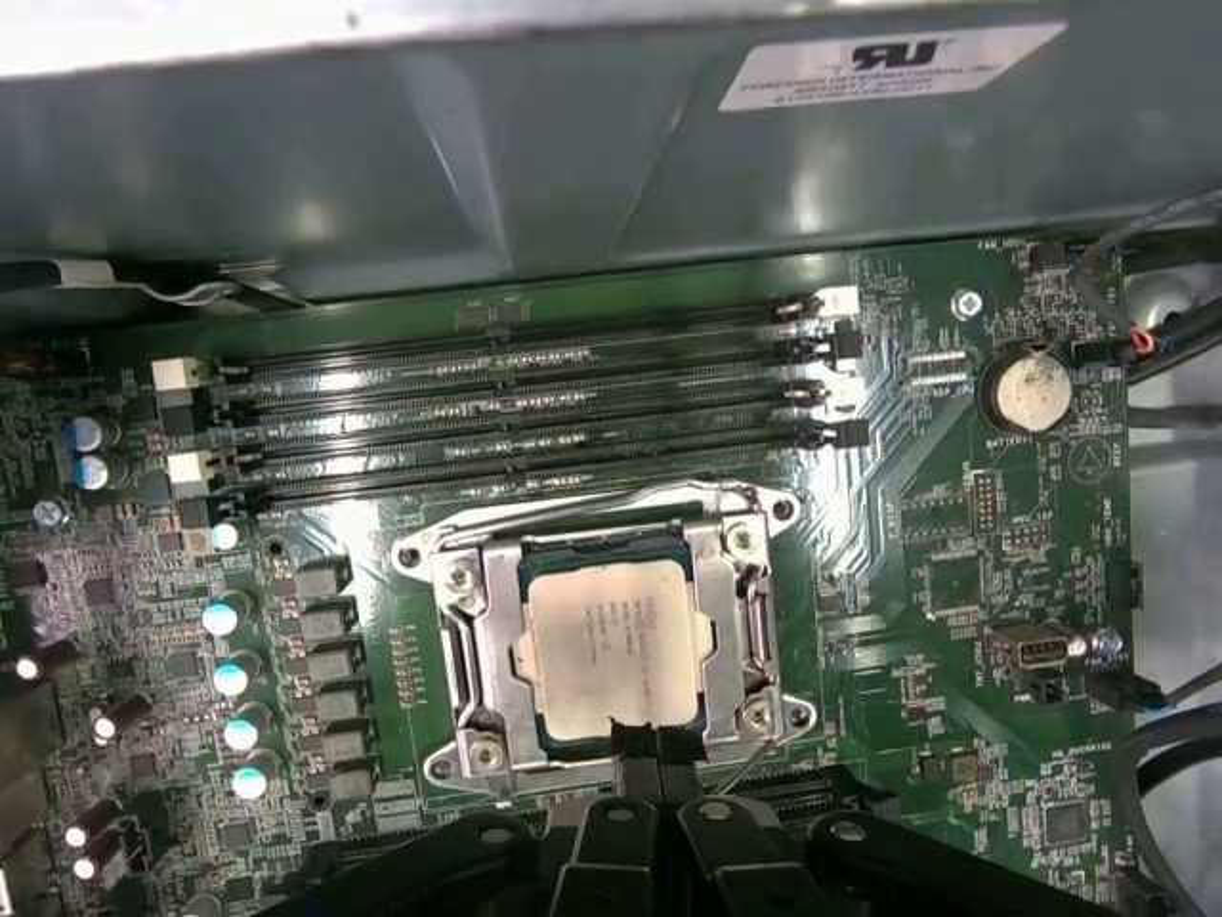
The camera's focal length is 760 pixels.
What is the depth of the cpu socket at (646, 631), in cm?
19.0
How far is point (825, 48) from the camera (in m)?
0.068
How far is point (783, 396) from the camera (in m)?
0.188
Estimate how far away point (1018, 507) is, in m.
0.201
